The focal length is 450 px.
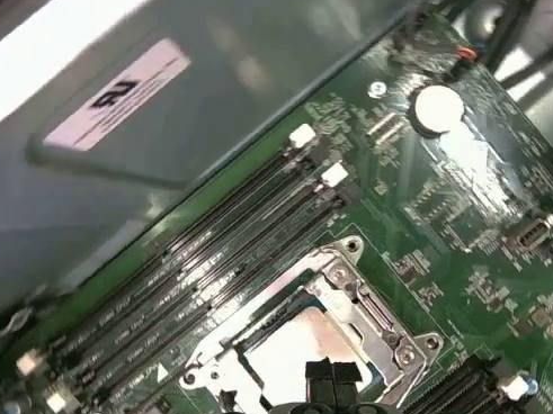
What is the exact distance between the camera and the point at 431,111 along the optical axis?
0.189 meters

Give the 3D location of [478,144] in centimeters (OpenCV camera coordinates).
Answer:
(9.0, -2.8, 19.3)

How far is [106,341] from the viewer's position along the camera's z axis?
20.4cm

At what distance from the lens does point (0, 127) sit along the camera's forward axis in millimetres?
74

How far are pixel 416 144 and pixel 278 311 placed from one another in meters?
0.096

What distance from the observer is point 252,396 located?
0.639ft

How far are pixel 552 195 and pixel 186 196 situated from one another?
0.538ft

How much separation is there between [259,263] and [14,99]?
139mm

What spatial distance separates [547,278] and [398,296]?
68 mm

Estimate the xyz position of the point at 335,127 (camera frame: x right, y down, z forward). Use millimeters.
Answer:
(26, -35, 198)

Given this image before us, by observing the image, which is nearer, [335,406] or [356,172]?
[335,406]

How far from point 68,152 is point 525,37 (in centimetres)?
21.1

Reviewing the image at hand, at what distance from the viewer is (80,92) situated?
0.080 m

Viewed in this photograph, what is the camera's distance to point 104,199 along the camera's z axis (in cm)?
13.9

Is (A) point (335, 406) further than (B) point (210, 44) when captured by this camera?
Yes

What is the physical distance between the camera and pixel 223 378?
19.9 cm

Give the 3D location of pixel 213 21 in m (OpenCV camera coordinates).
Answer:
(-0.012, -0.036, 0.089)

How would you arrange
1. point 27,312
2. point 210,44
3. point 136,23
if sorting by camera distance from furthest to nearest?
point 27,312
point 210,44
point 136,23

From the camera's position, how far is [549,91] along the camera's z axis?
204 mm

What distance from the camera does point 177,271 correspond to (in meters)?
0.202

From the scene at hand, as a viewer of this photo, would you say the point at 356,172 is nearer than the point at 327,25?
No

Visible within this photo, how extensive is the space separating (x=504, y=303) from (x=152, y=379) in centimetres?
16.3

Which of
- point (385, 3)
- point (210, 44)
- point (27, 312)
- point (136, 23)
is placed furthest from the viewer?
point (27, 312)
